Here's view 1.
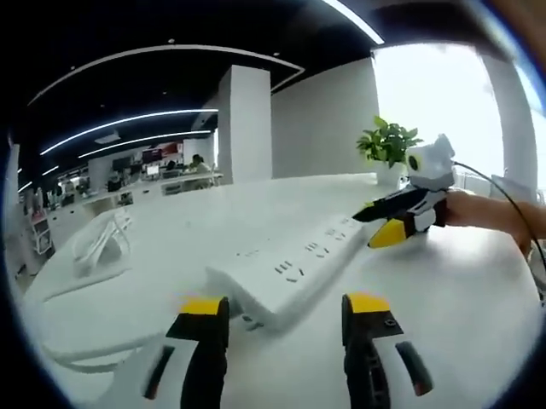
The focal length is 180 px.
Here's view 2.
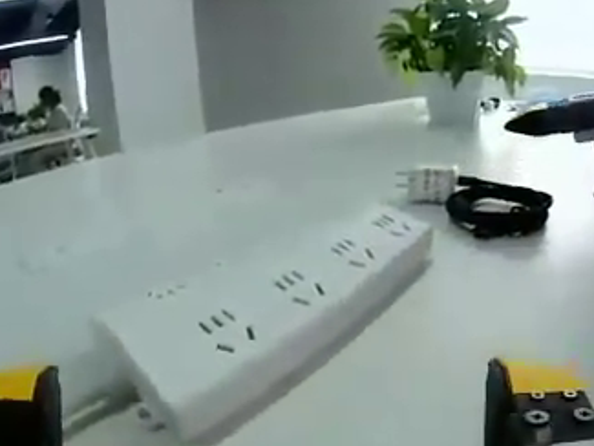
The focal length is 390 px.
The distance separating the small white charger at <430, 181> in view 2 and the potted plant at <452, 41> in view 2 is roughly 55 cm.
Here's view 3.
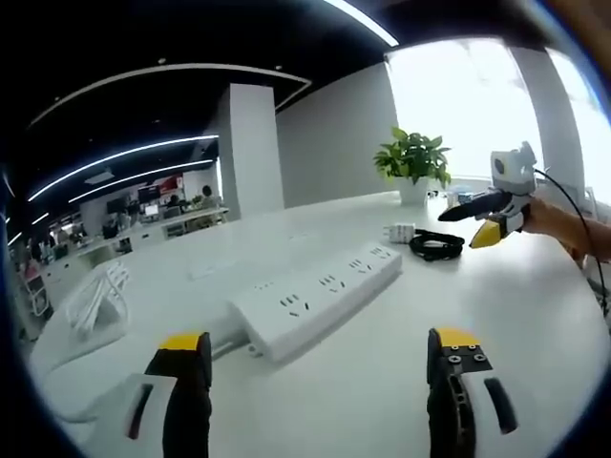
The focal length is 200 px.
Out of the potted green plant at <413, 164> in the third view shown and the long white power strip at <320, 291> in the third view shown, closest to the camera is the long white power strip.
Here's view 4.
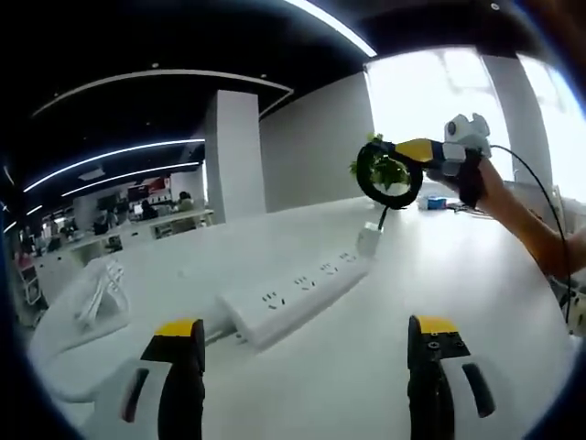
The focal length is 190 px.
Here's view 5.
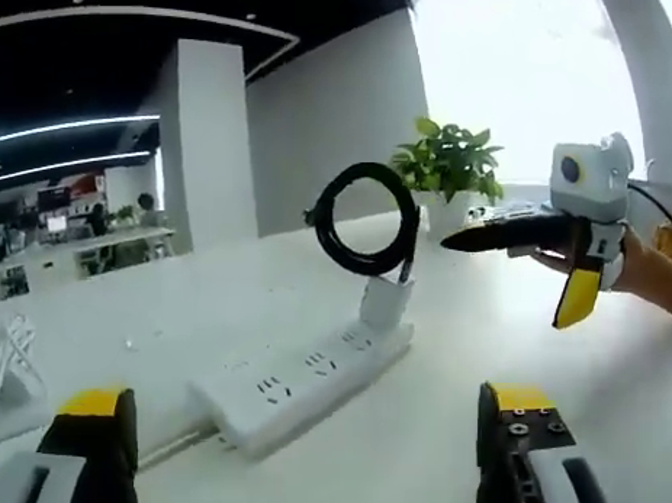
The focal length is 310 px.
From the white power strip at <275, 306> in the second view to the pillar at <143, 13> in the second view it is 288 cm.
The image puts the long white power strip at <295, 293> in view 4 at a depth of 20 cm.
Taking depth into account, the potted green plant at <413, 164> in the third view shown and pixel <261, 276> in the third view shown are 76 cm apart.
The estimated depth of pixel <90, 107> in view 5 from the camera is 291 cm.
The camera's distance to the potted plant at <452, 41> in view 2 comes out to 73 cm.
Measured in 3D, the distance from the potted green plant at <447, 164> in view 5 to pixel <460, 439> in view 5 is 80 cm.
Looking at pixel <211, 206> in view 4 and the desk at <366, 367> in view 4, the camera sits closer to the desk at <366, 367> in view 4.
